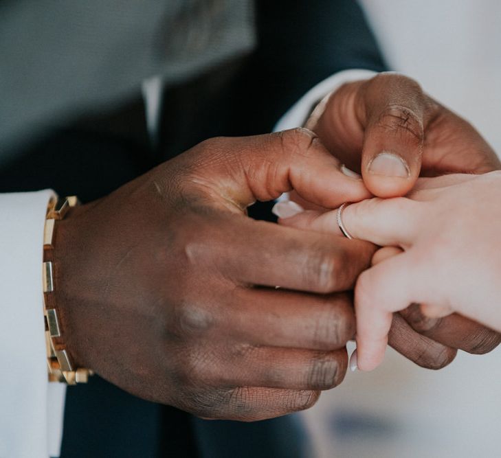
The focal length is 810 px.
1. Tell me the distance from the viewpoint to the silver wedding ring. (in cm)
Depth: 32.2 centimetres.
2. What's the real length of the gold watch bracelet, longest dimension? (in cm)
Around 7.3 centimetres, longest side.
